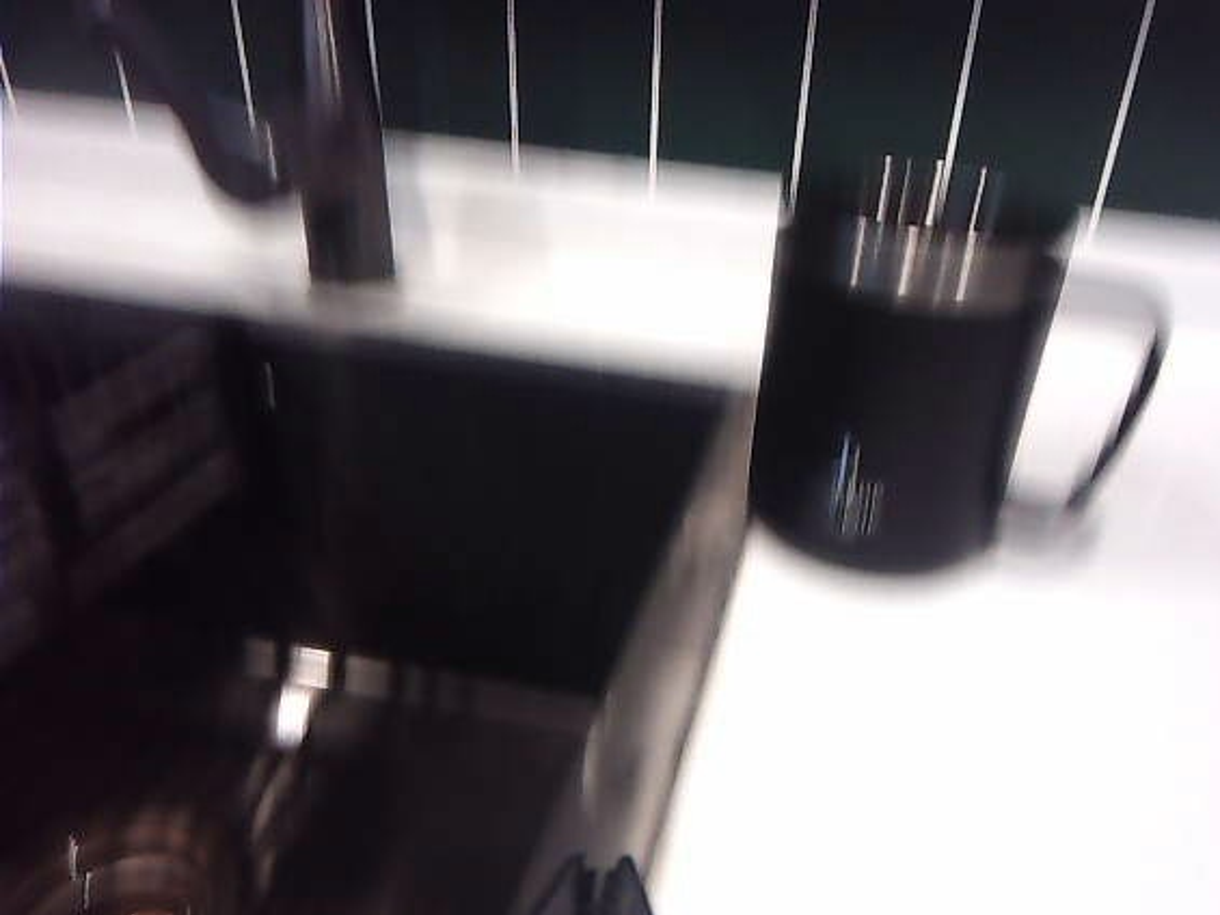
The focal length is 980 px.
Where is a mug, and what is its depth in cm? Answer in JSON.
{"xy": [918, 285], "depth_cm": 25.8}
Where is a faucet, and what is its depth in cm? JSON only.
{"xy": [318, 149], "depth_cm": 44.5}
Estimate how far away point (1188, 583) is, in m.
0.319
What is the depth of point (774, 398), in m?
0.303
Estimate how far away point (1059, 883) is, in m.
0.217
